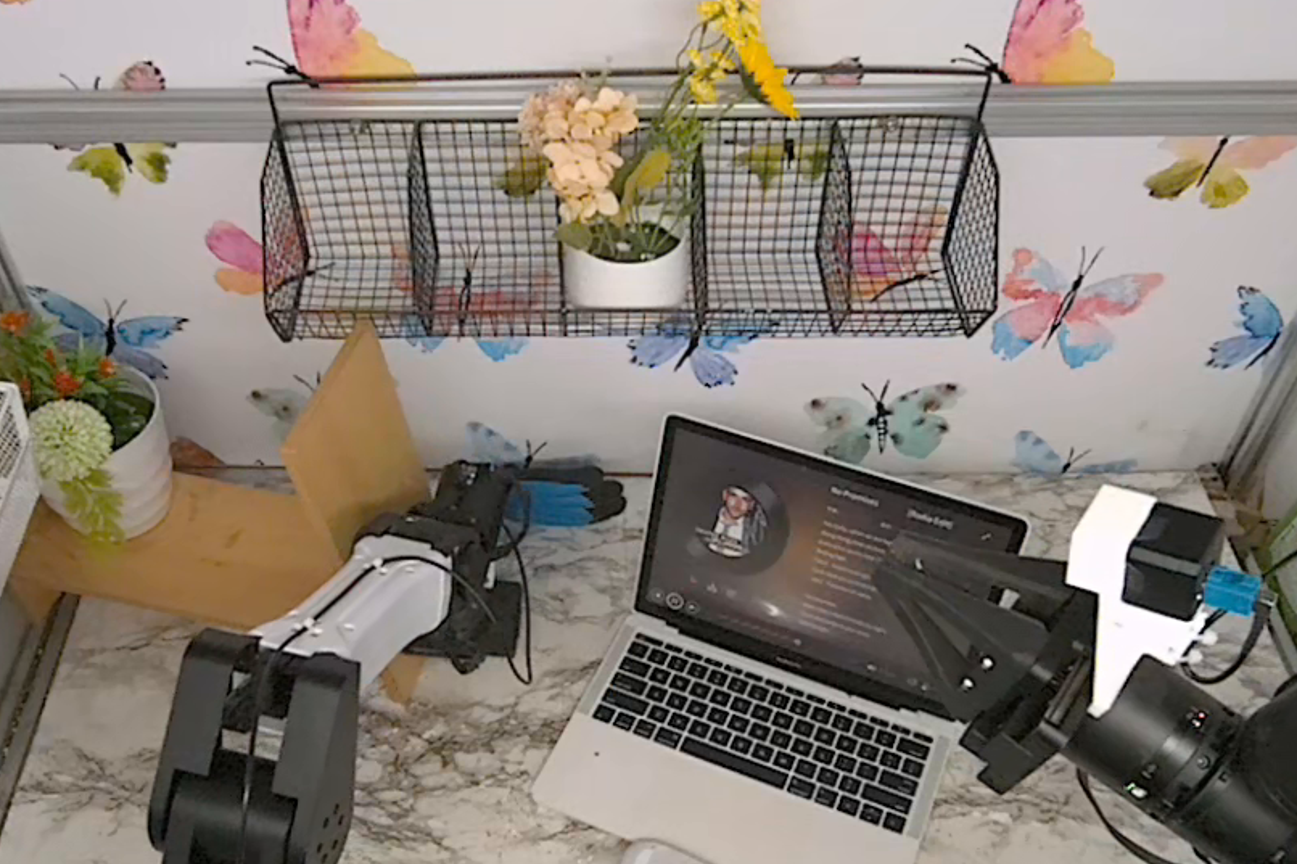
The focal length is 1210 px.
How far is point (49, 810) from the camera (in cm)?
99.3
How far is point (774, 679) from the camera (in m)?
1.068
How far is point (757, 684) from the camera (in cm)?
106.5
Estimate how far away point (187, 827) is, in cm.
63.5
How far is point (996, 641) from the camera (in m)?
0.499
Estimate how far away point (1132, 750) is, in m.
0.498
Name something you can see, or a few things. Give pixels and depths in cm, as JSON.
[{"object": "white pot green plant", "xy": [100, 444], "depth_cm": 95.6}, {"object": "white pot peach flowers", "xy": [626, 189], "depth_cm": 87.9}]
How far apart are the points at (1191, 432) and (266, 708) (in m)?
0.982
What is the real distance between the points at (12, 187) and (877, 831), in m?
0.898
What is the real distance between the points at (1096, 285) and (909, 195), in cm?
22.4
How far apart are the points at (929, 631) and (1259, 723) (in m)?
0.133
